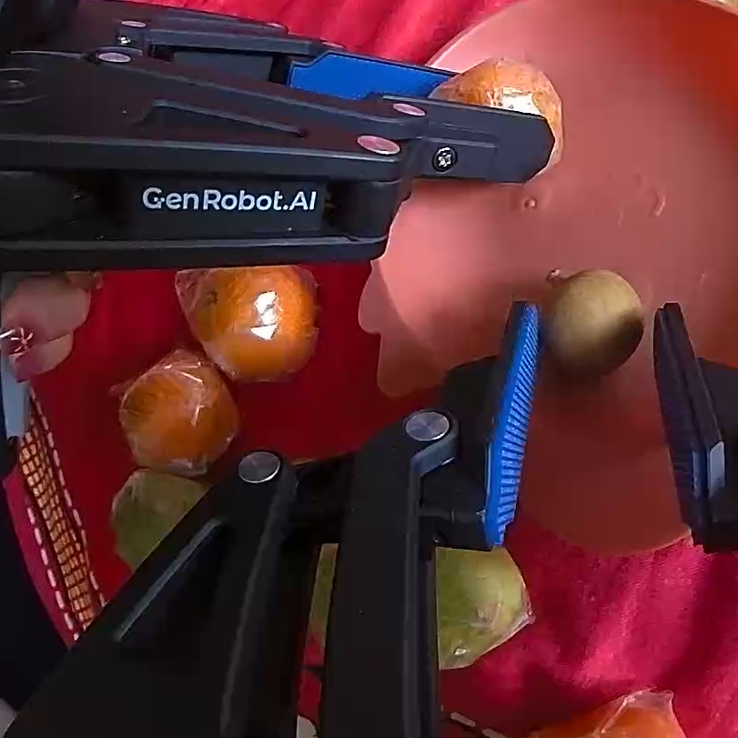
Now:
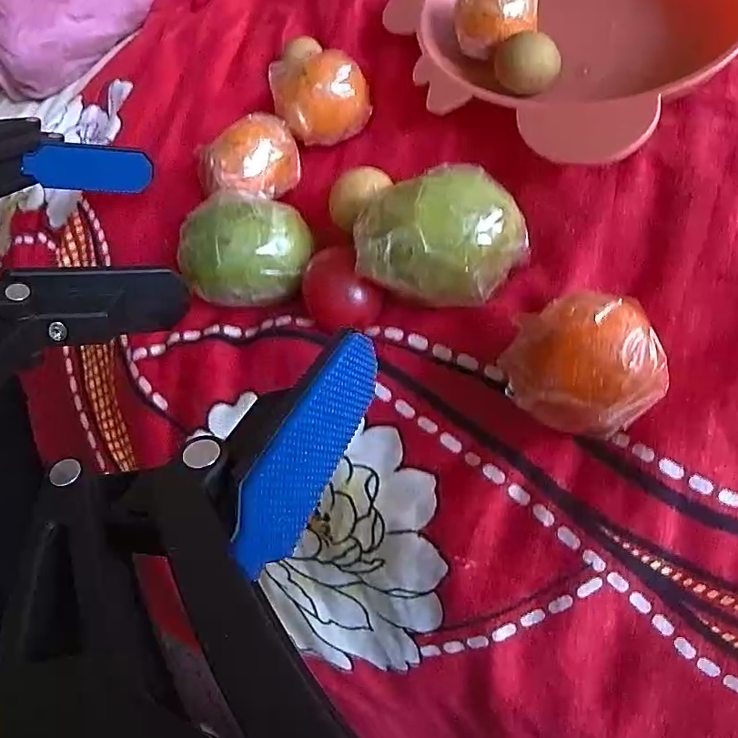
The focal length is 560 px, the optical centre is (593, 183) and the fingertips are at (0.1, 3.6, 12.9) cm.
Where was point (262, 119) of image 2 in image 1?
[180, 363]
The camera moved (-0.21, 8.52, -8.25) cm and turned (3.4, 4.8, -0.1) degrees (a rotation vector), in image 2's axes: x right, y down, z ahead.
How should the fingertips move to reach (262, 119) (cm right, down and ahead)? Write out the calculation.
In image 1: (180, 363)
Lens distortion: too large to triangulate
Estimated depth ≈ 18.9 cm
Right of the camera ≈ -12.8 cm
Down from the camera ≈ -2.5 cm
From the fingertips = (right, down, depth) - fingertips = (-12.8, -2.5, 18.9) - (0.1, 3.6, 12.9) = (-12.9, -6.1, 6.0) cm
Would closing now pinch that exact spot? no
